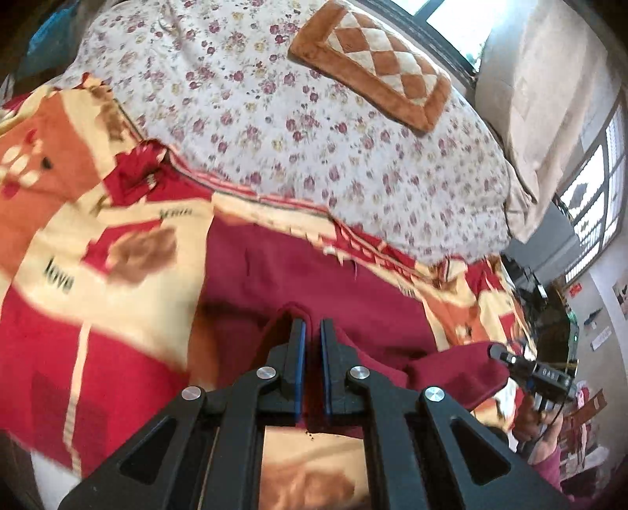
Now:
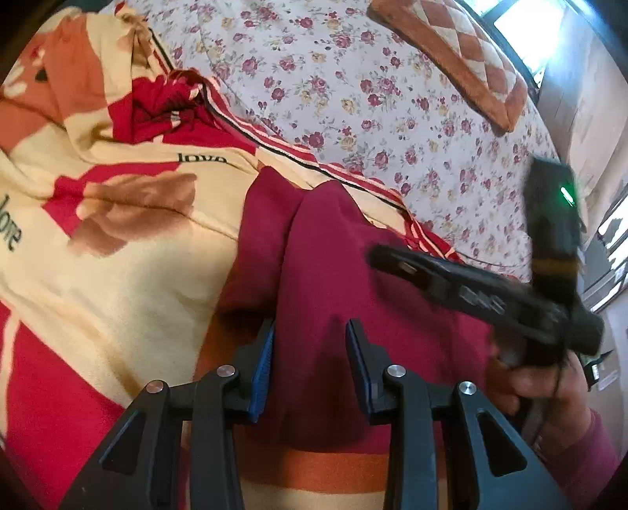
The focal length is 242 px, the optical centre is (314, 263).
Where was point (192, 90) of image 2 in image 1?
[159, 155]
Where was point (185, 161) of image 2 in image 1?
[165, 218]
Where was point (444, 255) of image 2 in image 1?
[377, 249]
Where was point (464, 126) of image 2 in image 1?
[383, 137]
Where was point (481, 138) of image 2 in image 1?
[401, 143]
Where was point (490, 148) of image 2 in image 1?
[413, 149]
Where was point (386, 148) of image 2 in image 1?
[311, 173]
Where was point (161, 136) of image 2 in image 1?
[144, 197]
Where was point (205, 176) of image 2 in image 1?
[180, 227]
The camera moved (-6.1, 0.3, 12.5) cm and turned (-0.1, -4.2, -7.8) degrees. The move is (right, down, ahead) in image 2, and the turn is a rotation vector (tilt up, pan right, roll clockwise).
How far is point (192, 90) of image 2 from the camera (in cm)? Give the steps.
Match in image 1: (159, 155)
Lens distortion: too large to triangulate
Depth ≈ 23.7 cm
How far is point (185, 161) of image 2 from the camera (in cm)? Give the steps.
Match in image 1: (165, 218)
Lens distortion: too large to triangulate
Depth ≈ 20.1 cm
